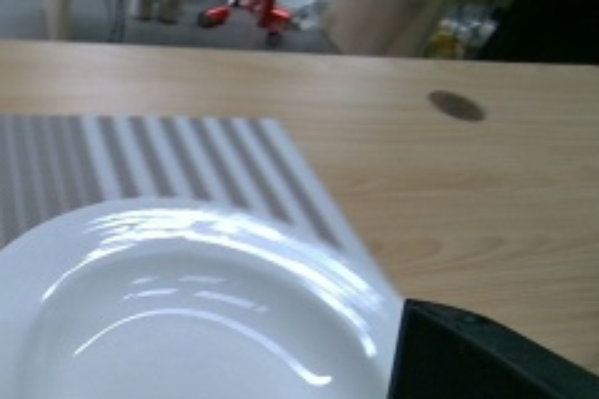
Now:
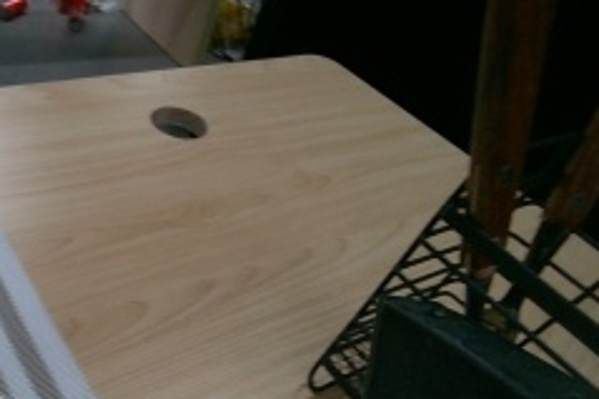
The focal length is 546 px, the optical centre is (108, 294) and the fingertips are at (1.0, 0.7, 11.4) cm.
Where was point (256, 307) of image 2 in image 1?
[549, 268]
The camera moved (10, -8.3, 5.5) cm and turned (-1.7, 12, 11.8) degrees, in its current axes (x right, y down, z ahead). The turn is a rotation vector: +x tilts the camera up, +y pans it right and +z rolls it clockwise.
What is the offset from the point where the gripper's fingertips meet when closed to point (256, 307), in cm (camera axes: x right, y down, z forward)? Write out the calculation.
Same point in image 1: (549, 268)
Lens distortion: small
With the camera's turn undone = (549, 268) rotated by (1.7, -12, -11.8) degrees = (373, 188)
Shift in y = 188 − 307 = -119 px
Pixels from centre = 188 − 294 = -106 px
Depth = (focal length × move down − pixels from centre × move ahead) / shift = (546 × (-8.3) − (-106) × 5.5) / (-119) = (-4531.8 − (-583)) / (-119) = -3948.8 / (-119) = 33.2 cm
Right of the camera = (x − centre x) × depth / focal length = (256 − 108) × 33.2 / 546 = 9.0 cm
Down from the camera = (y − centre y) × depth / focal length = (307 − 294) × 33.2 / 546 = 0.8 cm
Offset = (right, down, depth) − fingertips = (9.0, 0.8, 33.2) − (1.0, 0.7, 11.4) = (8.0, 0.1, 21.8) cm
Between the fingers? no
